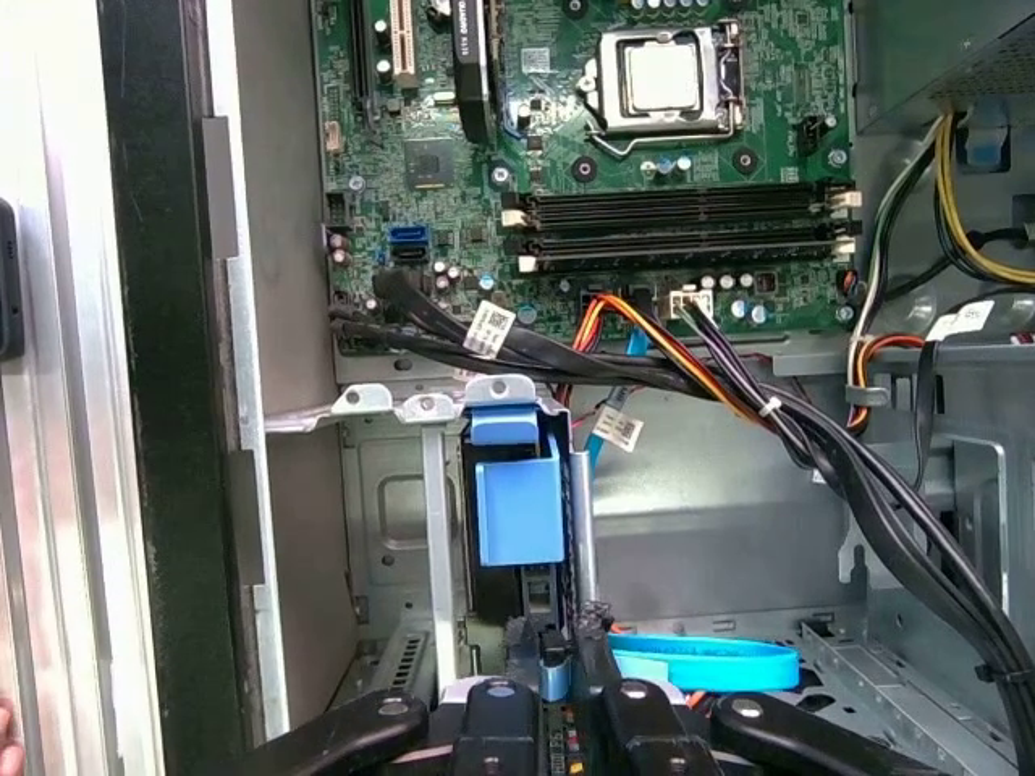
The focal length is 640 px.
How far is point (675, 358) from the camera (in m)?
0.249
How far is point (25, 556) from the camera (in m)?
0.316
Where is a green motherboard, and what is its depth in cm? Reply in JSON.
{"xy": [400, 162], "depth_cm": 29.2}
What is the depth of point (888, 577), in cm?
25.9
